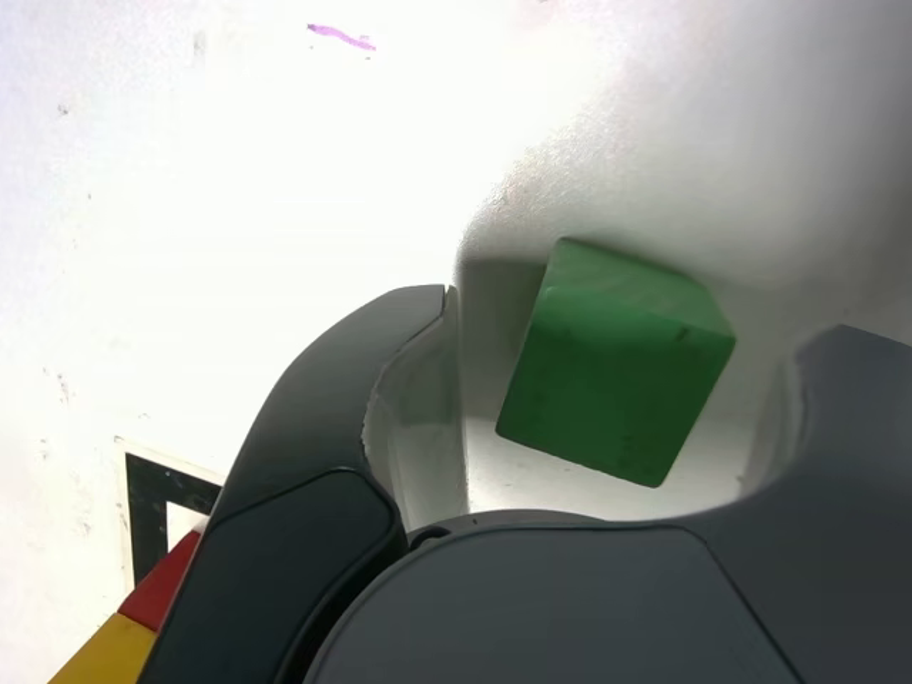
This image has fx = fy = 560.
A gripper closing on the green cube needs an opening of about 0.039 meters.
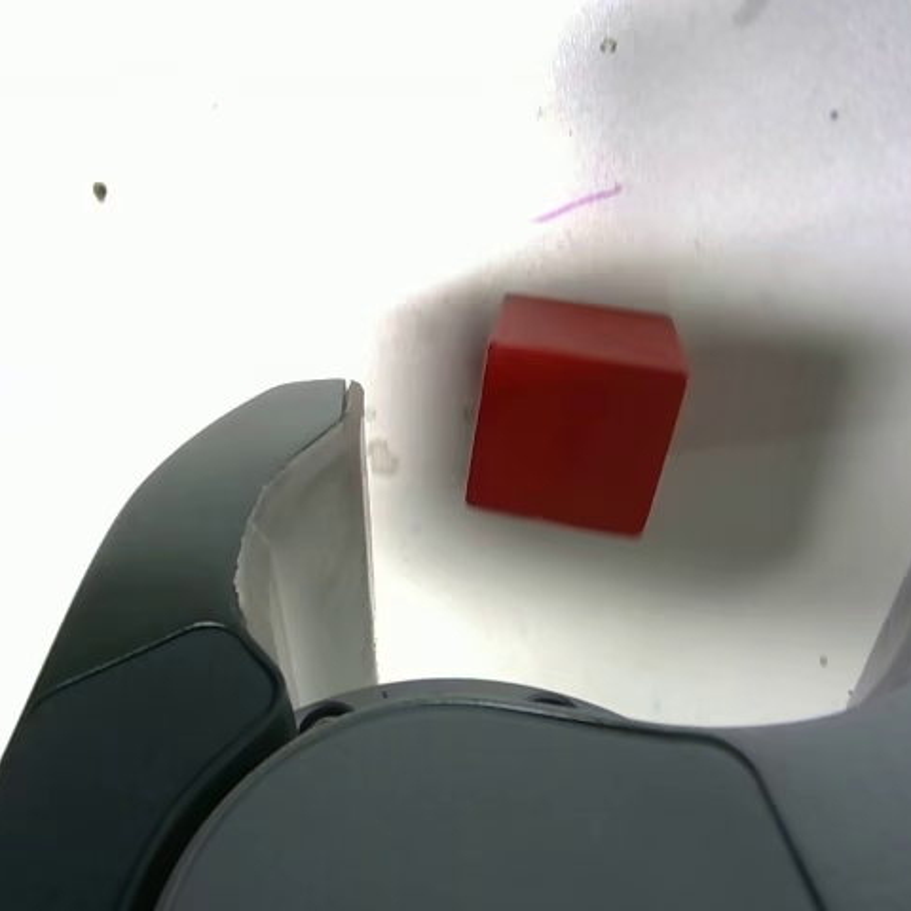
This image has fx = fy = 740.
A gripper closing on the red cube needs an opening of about 0.040 meters.
